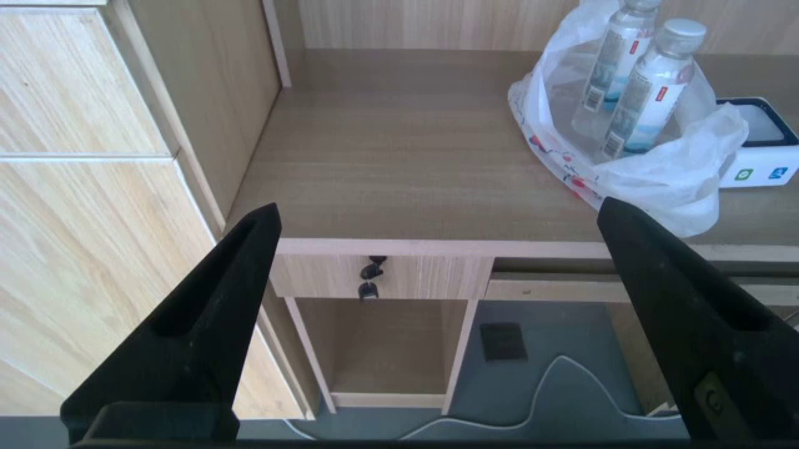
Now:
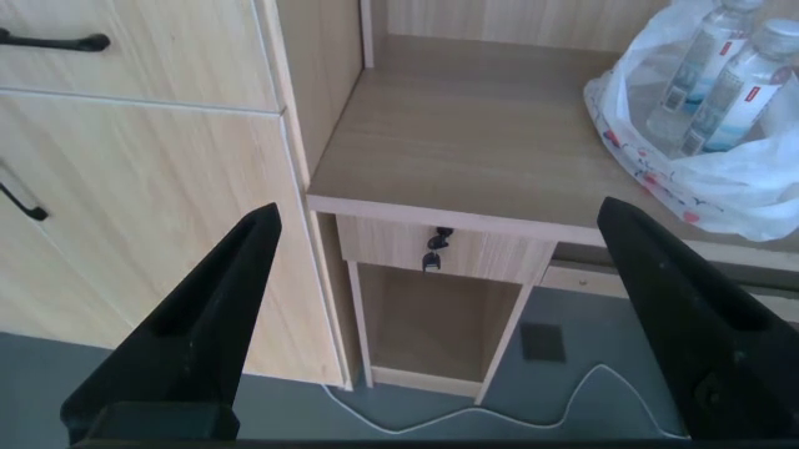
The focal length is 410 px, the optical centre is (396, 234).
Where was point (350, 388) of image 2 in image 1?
[312, 417]
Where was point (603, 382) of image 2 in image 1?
[564, 372]
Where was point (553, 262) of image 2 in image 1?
[494, 276]
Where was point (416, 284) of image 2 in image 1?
[369, 301]
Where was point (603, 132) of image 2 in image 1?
[529, 138]
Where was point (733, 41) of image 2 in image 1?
[640, 40]
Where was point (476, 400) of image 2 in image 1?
[442, 411]
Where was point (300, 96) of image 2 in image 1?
[196, 134]
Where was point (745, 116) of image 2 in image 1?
[658, 115]
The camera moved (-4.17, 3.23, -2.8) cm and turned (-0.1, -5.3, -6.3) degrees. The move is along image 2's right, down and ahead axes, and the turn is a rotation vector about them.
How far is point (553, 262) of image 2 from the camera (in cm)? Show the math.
Match in image 1: (494, 276)
Lens distortion: small
With the camera's turn undone = (494, 276) rotated by (0.1, 5.3, 6.3) degrees = (530, 289)
Parallax in y = 289 - 262 = 27 px
Pixels from centre = 289 - 234 = 55 px
Depth = (focal length * move down - pixels from centre * move ahead) / parallax = (410 * 3.23 - 55 * (-2.8)) / 27 = (1324.3 - (-154)) / 27 = 1478.3 / 27 = 54.8 cm
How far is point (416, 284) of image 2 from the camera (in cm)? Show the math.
Match in image 1: (369, 301)
Lens distortion: small
With the camera's turn undone = (369, 301) rotated by (0.1, 5.3, 6.3) degrees = (400, 299)
Parallax in x = 400 - 416 = -16 px
Pixels from centre = 400 - 396 = 4 px
Depth = (focal length * move right - pixels from centre * move ahead) / parallax = (410 * (-4.17) - 4 * (-2.8)) / (-16) = (-1709.7 - (-11.2)) / (-16) = -1698.5 / (-16) = 106.2 cm
